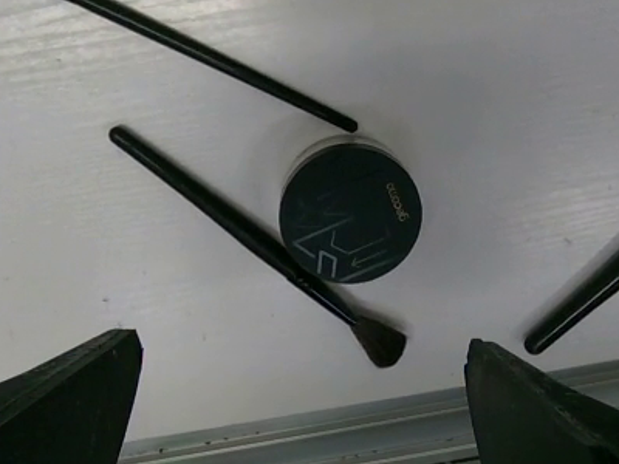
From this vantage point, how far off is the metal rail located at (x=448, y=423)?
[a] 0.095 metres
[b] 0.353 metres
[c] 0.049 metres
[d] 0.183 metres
[b] 0.353 metres
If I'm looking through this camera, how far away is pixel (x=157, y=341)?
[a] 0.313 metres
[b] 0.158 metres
[a] 0.313 metres
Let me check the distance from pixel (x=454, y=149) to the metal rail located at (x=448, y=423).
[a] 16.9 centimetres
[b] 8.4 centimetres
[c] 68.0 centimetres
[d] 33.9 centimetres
[a] 16.9 centimetres
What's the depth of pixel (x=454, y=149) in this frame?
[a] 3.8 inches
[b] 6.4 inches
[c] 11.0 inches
[c] 11.0 inches
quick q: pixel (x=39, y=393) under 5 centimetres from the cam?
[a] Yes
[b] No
[b] No
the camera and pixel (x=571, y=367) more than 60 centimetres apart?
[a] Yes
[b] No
[b] No
